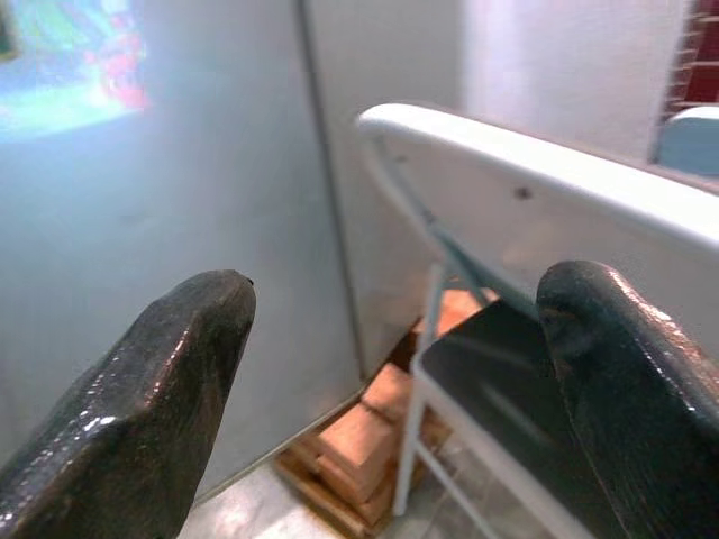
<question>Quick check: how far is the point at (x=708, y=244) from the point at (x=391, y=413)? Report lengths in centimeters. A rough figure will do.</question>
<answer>~72 centimeters</answer>
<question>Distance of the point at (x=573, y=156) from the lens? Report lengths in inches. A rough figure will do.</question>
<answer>~9 inches</answer>
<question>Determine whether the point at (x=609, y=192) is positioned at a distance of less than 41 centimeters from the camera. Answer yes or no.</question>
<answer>yes</answer>
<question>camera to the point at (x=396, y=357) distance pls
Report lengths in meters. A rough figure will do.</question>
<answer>~0.90 meters</answer>
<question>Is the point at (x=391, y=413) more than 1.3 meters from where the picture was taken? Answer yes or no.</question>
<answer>no</answer>
